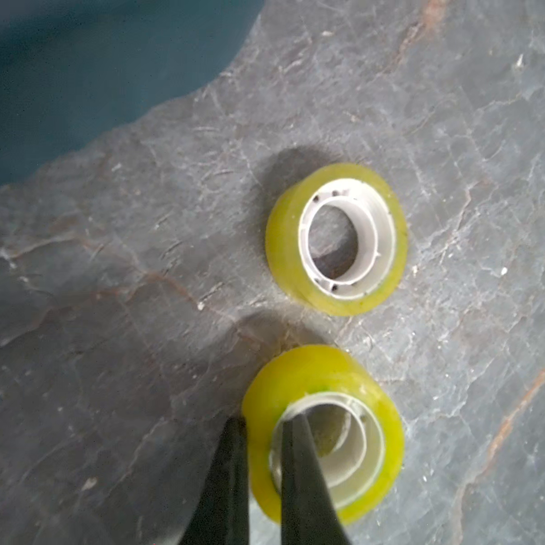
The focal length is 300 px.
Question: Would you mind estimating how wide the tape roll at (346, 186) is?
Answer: Best guess: 4.7 cm.

